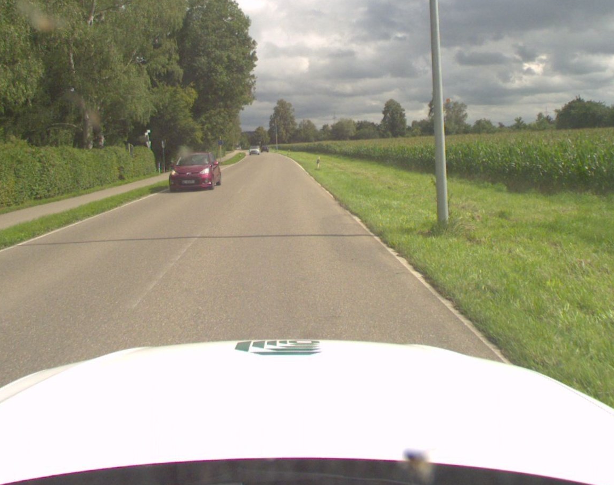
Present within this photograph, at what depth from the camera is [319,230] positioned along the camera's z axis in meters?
9.50

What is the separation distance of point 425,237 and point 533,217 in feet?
12.1

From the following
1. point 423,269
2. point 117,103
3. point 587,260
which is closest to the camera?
point 423,269

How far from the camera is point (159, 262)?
22.7ft

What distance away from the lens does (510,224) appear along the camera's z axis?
971cm

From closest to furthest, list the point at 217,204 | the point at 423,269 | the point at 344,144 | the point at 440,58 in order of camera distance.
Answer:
the point at 423,269 → the point at 440,58 → the point at 217,204 → the point at 344,144

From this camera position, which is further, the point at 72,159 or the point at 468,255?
the point at 72,159

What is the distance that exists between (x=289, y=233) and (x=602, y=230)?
5031 mm

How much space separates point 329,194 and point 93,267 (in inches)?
403

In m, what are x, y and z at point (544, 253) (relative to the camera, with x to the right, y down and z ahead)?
(3.29, 0.10, 7.65)

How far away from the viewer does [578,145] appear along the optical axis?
58.1 feet

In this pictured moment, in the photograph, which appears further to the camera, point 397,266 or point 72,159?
point 72,159

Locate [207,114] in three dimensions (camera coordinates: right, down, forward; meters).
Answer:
(-11.30, -14.16, 55.92)

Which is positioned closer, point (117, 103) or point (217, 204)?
point (217, 204)

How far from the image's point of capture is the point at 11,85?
17.7 m

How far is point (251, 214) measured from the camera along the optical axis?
466 inches

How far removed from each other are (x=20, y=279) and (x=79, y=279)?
36.9 inches

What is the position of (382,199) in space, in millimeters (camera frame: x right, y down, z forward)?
(2066, -1233, 14669)

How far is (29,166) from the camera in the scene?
20684 mm

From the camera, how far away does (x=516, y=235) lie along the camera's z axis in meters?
9.03

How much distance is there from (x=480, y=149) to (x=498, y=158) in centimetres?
190

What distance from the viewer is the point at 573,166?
16648 mm

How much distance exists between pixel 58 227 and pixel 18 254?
3186 millimetres
